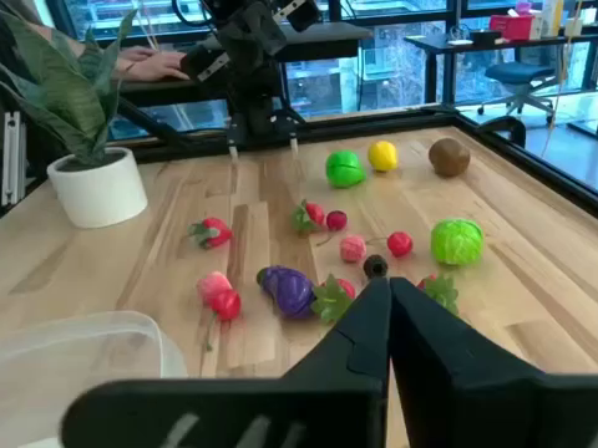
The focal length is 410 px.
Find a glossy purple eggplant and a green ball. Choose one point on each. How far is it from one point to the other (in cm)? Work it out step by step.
Glossy purple eggplant: pixel (284, 281), depth ~ 34.4 cm
Green ball: pixel (459, 240), depth ~ 37.3 cm
Gap in the image plane ~ 15.8 cm
Depth gap = 37.3 - 34.4 = 2.9 cm
Total distance = sqrt(gap in the image plane**2 + depth gap**2) = sqrt(15.8**2 + 2.9**2) = 16.1 cm
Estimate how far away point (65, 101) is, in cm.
43.2
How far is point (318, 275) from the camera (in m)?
0.39
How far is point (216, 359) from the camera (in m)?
0.31
